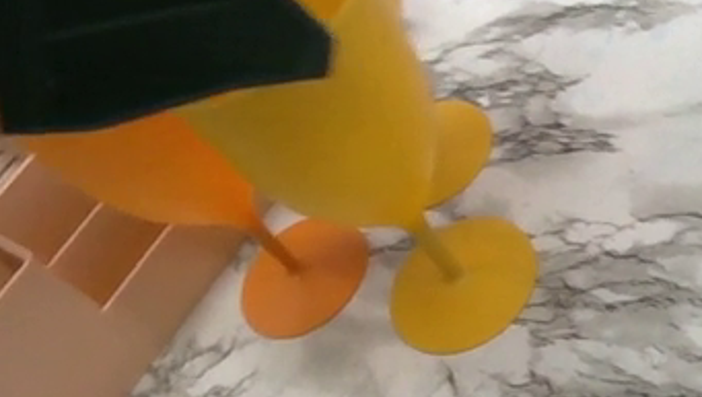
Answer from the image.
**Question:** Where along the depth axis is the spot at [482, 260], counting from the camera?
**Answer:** Looks like 41.6 cm.

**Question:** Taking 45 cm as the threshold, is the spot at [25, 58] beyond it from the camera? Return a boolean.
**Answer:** False

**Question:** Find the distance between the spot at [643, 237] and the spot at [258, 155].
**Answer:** Just about 17.6 cm.

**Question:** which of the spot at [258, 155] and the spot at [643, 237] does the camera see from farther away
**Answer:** I think the spot at [643, 237].

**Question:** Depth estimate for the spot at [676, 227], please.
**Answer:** The camera is 37.4 cm from the spot at [676, 227].

